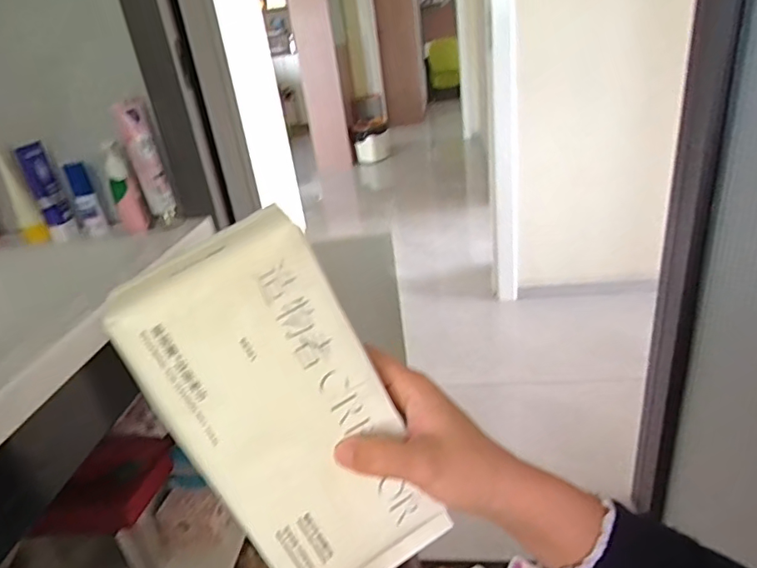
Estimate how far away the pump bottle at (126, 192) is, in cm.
72.7
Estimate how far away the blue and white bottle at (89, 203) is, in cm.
75.7
